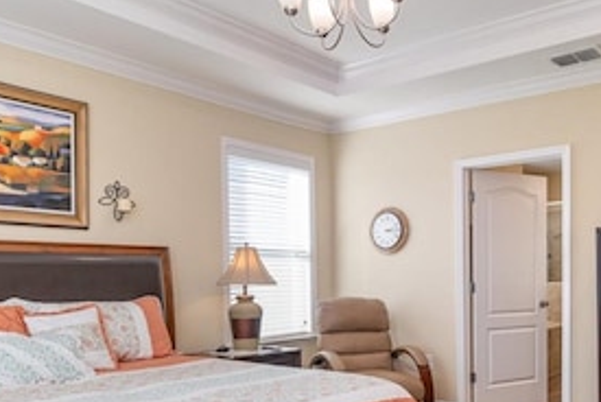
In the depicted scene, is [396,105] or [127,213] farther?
[396,105]

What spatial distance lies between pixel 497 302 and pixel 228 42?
109 inches

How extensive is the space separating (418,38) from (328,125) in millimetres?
1578

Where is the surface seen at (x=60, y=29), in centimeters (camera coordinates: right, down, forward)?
(-131, -93, 392)

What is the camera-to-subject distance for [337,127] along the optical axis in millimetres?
5639

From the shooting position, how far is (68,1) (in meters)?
3.53

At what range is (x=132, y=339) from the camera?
361 cm

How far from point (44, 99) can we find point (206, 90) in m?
1.15

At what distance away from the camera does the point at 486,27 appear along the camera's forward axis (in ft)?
13.0

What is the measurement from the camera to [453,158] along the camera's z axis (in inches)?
189

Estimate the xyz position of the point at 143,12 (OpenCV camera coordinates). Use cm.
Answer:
(-83, -101, 378)

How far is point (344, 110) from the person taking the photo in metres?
5.21

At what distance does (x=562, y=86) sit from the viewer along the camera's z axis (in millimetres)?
4217

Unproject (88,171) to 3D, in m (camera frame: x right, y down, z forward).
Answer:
(-1.28, -0.14, 4.13)

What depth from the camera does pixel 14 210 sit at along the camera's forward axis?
3781 mm

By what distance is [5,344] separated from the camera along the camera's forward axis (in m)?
2.93

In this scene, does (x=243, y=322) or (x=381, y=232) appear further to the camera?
(x=381, y=232)

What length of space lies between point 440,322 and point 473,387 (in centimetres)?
60

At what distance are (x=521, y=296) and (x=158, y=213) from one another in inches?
116

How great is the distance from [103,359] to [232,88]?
7.58 ft

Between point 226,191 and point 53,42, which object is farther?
point 226,191
